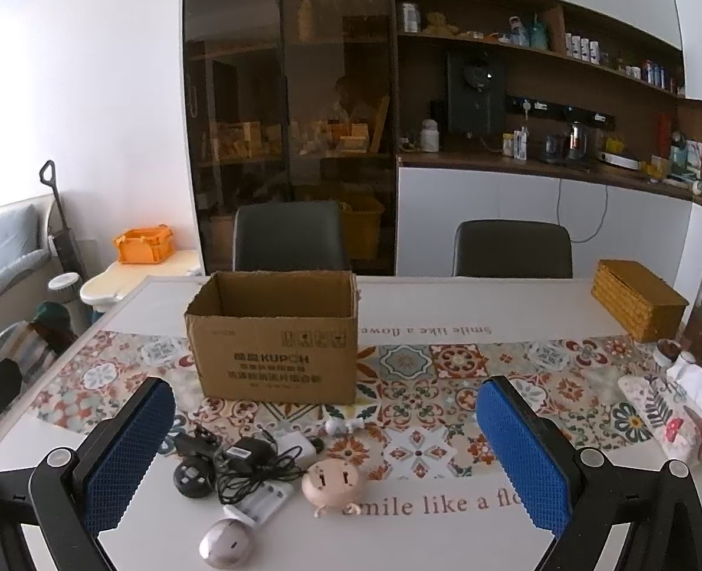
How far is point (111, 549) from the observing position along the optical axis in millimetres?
258

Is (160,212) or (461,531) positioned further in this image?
(160,212)

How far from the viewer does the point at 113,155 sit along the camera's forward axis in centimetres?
164.1

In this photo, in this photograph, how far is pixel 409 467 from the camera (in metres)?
0.41

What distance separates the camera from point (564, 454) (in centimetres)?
6.9

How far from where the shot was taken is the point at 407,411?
1.641 ft

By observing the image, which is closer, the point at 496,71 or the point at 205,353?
the point at 205,353

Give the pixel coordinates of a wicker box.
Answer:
(639,298)

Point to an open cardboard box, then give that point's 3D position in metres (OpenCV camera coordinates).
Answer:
(276,336), at (-0.094, 0.066, 0.453)

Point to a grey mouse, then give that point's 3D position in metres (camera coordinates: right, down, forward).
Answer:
[227,544], at (-0.117, 0.259, 0.279)

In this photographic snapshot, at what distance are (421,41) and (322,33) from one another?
1.446ft

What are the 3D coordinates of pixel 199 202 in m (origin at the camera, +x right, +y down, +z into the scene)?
(-0.636, -0.351, 1.414)

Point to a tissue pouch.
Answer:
(668,407)

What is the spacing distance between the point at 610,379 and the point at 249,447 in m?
0.60

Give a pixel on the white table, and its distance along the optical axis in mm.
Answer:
(409, 567), 286 mm

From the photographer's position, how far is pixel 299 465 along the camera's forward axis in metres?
0.39

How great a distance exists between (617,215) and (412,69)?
3.624ft

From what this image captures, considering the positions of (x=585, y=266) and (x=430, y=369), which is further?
(x=585, y=266)

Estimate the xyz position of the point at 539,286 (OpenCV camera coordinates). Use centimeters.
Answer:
(49.4, 0.6, 86.3)

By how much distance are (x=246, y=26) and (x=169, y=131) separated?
77.3 cm

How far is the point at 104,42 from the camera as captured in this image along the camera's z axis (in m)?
1.35

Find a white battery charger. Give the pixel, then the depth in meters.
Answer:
[261, 505], 0.348 meters

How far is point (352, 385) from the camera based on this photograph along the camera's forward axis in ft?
1.62
